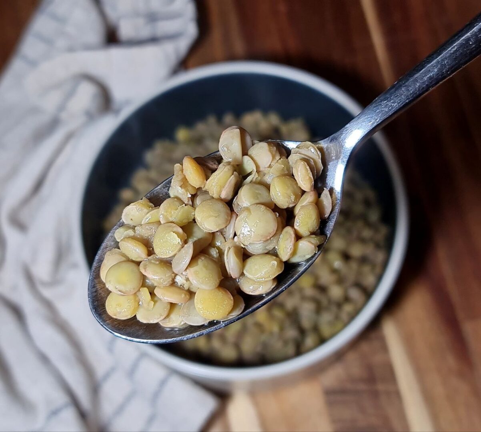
Measure the width of the bowl of lentils at (343,253) from the image. Measure in meters. Return JSON.
=> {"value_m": 0.143}
Give an estimate of the distance between the bowl rim at (392,260) and the lentil pile at (313,289). Measure in meters. Return JSON.
=> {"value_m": 0.047}
Measure the width of the bowl rim at (392,260) from the image. Measure in meters. Return JSON.
=> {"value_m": 0.132}
How wide is the lentil pile at (313,289) from the gripper's point of view (meters)? Return JSON.
=> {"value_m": 0.115}
What's the camera depth reading for the lentil pile at (313,289) (meters)? Return JSON.
=> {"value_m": 0.339}
Tell me the distance between the camera and the bowl rim at (392,260). Measure in meters. Return JSON.
=> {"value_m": 0.305}
camera to the bowl of lentils at (343,253) distance pls
Measure in meters. Return JSON.
=> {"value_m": 0.346}
